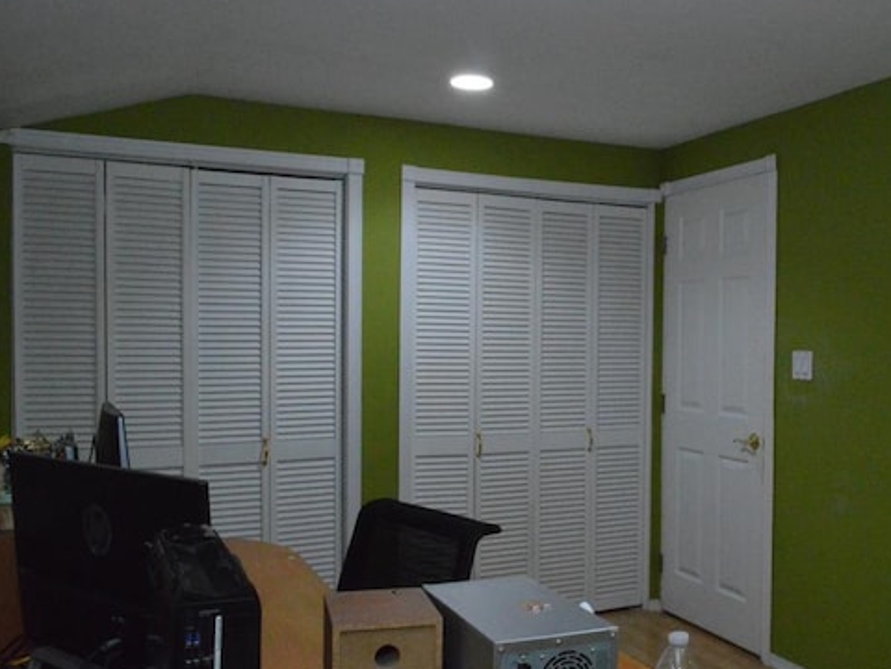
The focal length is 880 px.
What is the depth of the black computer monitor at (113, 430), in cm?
225.0
